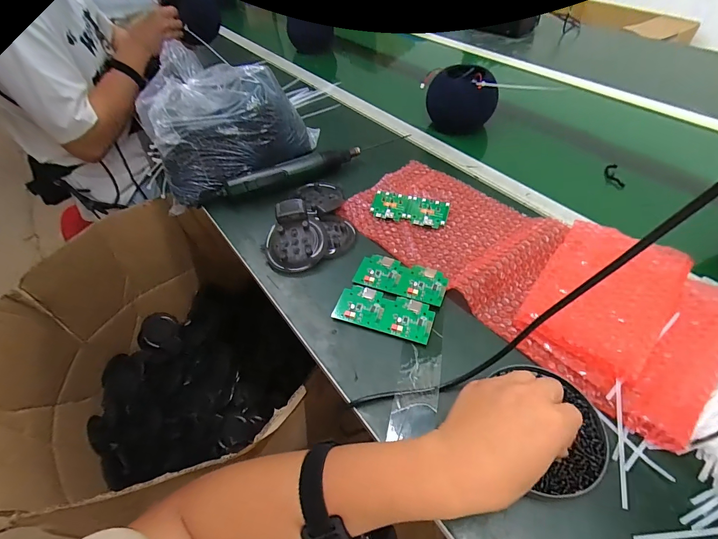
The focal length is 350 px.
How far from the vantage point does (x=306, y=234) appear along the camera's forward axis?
1.652 feet

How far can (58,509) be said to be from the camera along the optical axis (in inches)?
16.07

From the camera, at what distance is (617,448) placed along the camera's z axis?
0.323 metres

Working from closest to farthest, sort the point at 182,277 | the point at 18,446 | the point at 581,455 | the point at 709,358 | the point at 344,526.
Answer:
the point at 344,526 → the point at 581,455 → the point at 709,358 → the point at 18,446 → the point at 182,277

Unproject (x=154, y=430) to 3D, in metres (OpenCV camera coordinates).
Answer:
(-0.494, 0.388, 0.853)

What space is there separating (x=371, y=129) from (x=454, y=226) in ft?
1.027

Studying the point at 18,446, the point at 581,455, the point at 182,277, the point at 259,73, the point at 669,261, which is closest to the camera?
the point at 581,455

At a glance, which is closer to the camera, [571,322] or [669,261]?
[571,322]

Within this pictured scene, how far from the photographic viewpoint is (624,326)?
37.5cm

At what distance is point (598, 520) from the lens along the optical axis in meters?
0.292

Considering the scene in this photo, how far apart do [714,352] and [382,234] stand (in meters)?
0.384

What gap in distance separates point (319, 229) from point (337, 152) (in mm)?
191

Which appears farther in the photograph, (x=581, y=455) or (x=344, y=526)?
(x=581, y=455)

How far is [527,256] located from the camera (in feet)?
1.506

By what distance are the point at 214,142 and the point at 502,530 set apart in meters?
0.592

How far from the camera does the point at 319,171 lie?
605 mm

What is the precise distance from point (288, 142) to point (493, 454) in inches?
21.42

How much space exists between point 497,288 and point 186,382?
0.836m

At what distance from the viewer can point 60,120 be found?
646 mm

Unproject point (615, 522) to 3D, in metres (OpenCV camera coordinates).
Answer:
(0.211, 0.208, 0.291)

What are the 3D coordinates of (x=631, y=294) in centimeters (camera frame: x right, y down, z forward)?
(30.9, 2.8, 40.1)

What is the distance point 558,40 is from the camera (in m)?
1.070

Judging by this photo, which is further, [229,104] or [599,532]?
[229,104]
